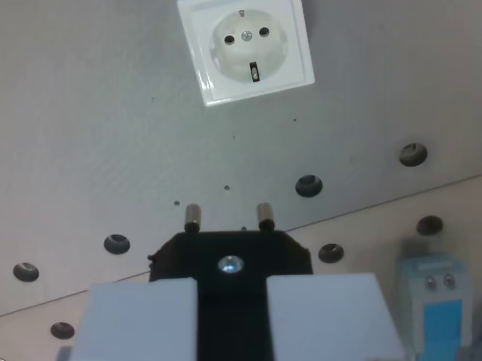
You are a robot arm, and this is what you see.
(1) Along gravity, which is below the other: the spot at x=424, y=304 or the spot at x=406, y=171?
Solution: the spot at x=406, y=171
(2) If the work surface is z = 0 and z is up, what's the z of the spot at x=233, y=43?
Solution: about 33 millimetres
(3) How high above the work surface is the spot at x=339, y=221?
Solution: about 0 millimetres
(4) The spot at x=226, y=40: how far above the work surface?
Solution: about 34 millimetres
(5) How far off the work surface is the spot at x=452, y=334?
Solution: about 41 millimetres
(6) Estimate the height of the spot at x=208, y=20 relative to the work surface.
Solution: about 49 millimetres
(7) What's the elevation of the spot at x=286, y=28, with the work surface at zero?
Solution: about 50 millimetres
